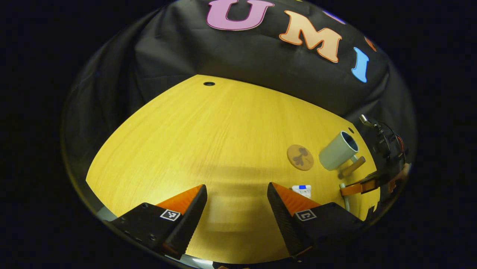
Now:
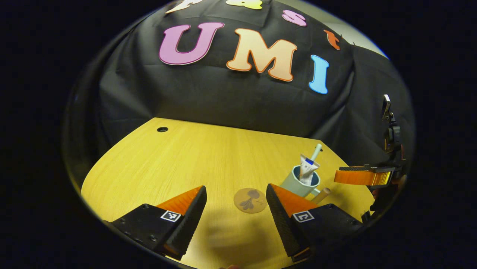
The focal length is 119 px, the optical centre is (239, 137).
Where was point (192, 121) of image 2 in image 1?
[238, 82]
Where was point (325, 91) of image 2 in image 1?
[364, 80]
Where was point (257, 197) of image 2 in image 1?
[306, 155]
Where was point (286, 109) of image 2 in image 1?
[329, 85]
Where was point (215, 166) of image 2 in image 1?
[267, 120]
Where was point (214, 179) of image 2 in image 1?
[267, 131]
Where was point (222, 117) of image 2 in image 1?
[270, 81]
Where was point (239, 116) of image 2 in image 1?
[286, 83]
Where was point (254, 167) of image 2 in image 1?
[301, 129]
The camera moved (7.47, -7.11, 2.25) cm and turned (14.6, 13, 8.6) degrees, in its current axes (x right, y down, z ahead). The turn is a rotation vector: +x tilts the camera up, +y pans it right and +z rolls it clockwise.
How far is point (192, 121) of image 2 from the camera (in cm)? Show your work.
In image 1: (238, 82)
Lens distortion: too large to triangulate
Depth by eye ≈ 60.7 cm
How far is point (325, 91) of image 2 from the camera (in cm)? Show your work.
In image 1: (364, 80)
Lens distortion: too large to triangulate
Depth by eye ≈ 52.9 cm
